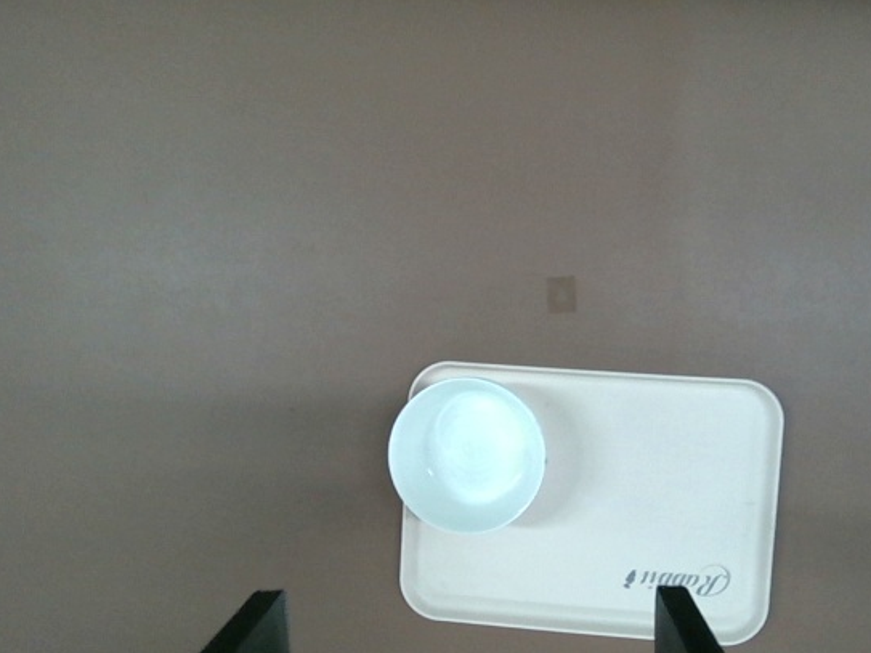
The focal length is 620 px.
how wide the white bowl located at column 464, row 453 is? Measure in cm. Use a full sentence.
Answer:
The true width of the white bowl located at column 464, row 453 is 12.1 cm.
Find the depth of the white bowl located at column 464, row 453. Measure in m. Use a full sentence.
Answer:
The white bowl located at column 464, row 453 is at a depth of 0.508 m.
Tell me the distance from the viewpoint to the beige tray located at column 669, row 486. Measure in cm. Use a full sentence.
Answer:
Seen from the camera, the beige tray located at column 669, row 486 lies at a depth of 51.3 cm.
